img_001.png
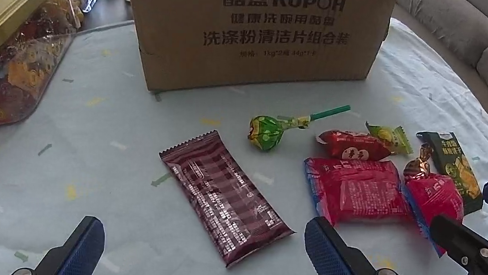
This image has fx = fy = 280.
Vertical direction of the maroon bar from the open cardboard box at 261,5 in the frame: down
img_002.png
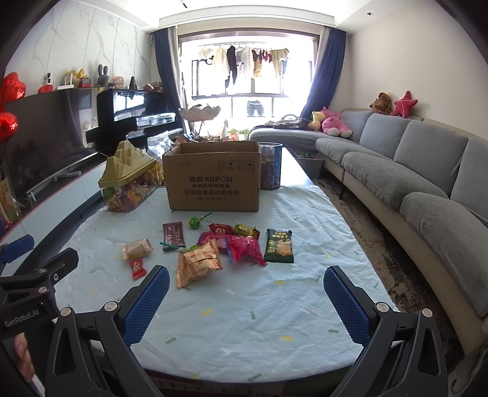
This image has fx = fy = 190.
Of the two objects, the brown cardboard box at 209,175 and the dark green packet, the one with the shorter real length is the dark green packet.
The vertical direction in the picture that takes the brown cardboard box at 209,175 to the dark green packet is down.
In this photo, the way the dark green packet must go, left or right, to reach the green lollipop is left.
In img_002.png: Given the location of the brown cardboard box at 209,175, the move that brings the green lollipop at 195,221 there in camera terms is 2.5 centimeters to the right, 10.1 centimeters up and 2.2 centimeters forward.
